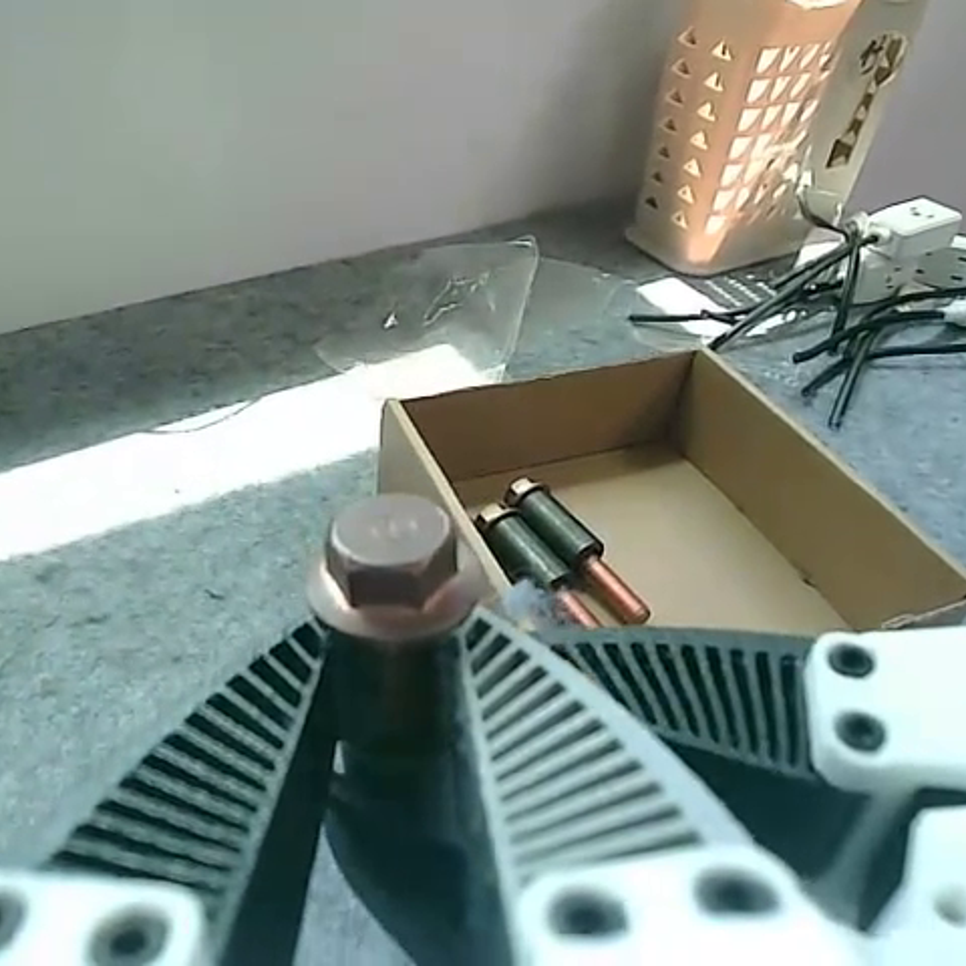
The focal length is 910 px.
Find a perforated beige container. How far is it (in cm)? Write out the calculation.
Position in the image: (749, 61)
Endpoints: (659, 111), (808, 145)
Size in pixels = sqrt((808 - 659)**2 + (145 - 111)**2) = 153 px
Actual size ~ 9.6 cm
Depth = focal length * actual size / size in pixels = 910 * 9.6 / 153 = 57.1 cm
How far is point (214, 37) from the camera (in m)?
0.450
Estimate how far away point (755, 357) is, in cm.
50.7
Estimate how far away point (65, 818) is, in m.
0.085
